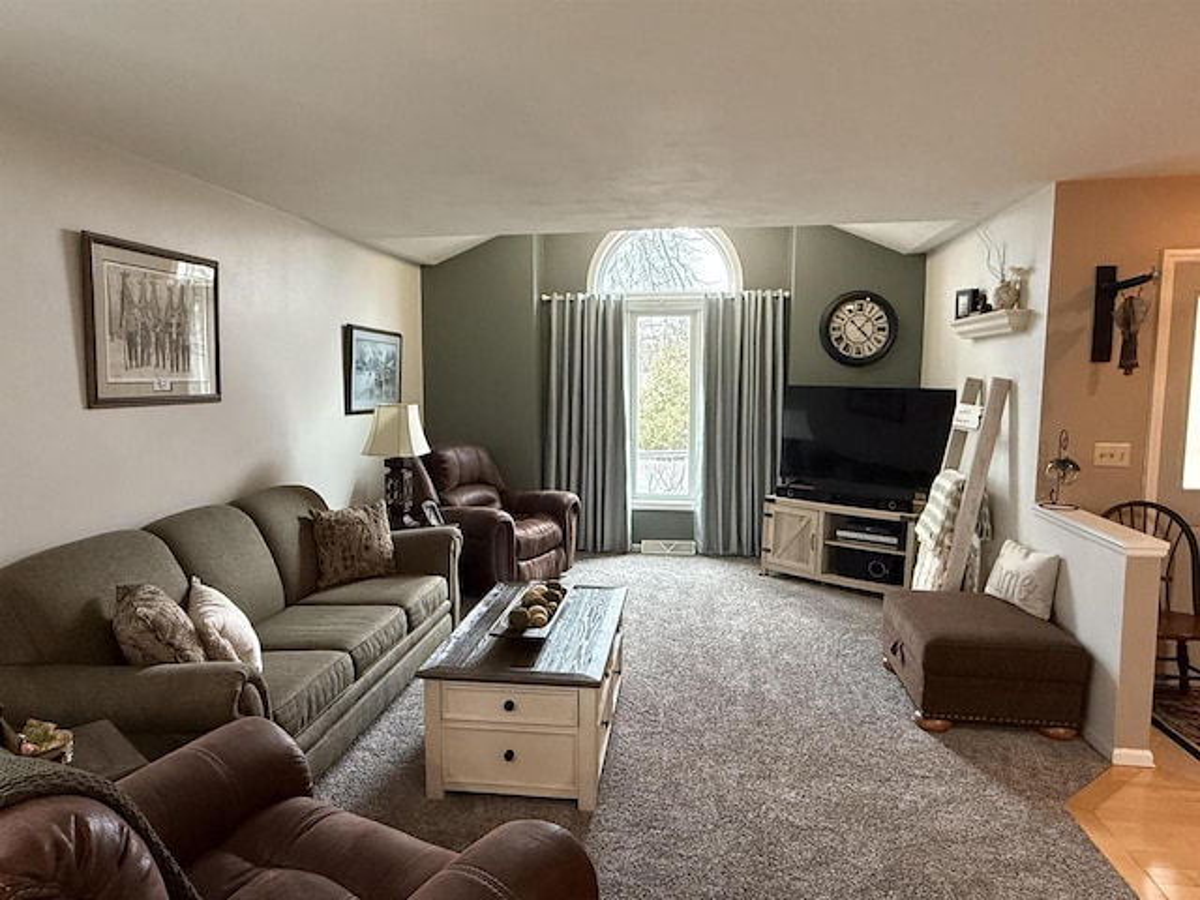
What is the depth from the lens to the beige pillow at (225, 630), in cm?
272.7
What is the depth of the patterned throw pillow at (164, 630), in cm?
247.5
